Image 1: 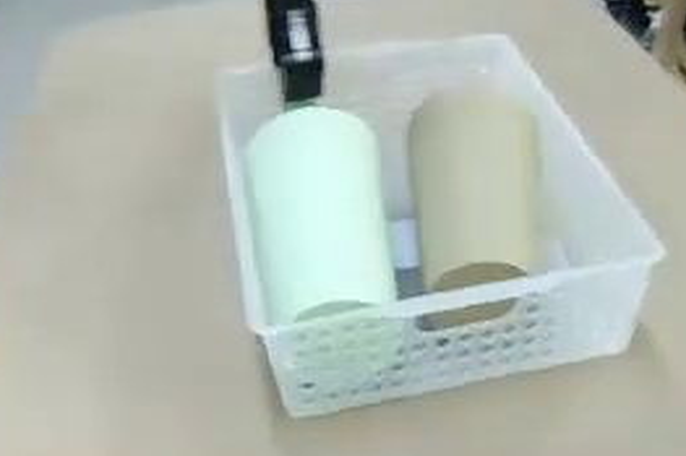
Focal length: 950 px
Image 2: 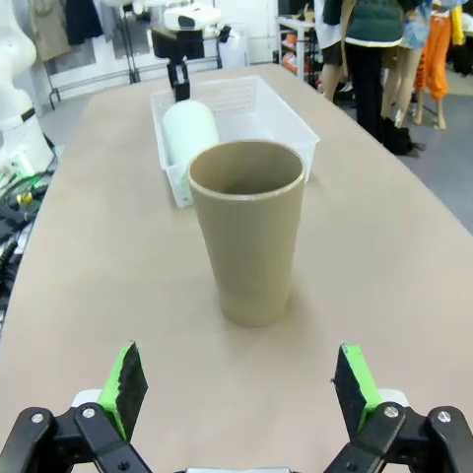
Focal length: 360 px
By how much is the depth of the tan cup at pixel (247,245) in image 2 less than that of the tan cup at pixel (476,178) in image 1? 26.1 cm
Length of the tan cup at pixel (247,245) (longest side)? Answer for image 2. ~16.8 cm
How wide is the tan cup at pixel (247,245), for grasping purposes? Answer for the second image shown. ~7.2 cm
